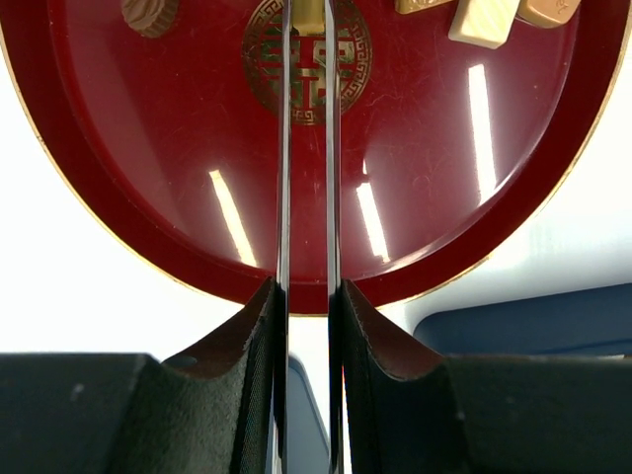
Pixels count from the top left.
(1) Horizontally in the frame, is the hand to the right or left of the cream square near (482,20)?
Solution: left
(2) Consider the tan chocolate near (308,14). Is the cream square near (482,20) to its right or its left in the image?
Solution: right
